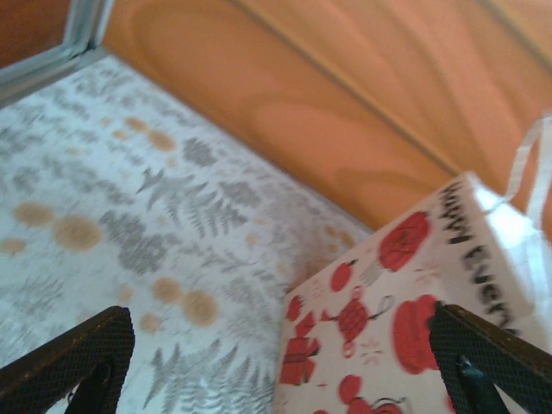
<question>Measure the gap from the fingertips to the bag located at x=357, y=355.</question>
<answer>8.2in.</answer>
